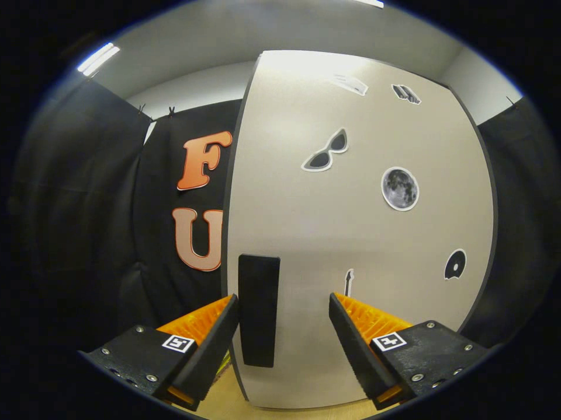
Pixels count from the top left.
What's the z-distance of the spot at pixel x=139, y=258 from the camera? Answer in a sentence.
The spot at pixel x=139, y=258 lies at roughly 27.4 inches from the camera.

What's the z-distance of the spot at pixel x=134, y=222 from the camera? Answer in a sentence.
The spot at pixel x=134, y=222 lies at roughly 29.0 inches from the camera.

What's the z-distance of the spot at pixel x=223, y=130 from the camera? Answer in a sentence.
The spot at pixel x=223, y=130 lies at roughly 30.4 inches from the camera.

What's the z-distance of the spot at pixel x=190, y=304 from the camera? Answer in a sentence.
The spot at pixel x=190, y=304 lies at roughly 26.2 inches from the camera.

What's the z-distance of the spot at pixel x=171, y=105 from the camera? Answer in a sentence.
The spot at pixel x=171, y=105 lies at roughly 37.1 inches from the camera.

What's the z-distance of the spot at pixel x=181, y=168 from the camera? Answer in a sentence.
The spot at pixel x=181, y=168 lies at roughly 30.5 inches from the camera.

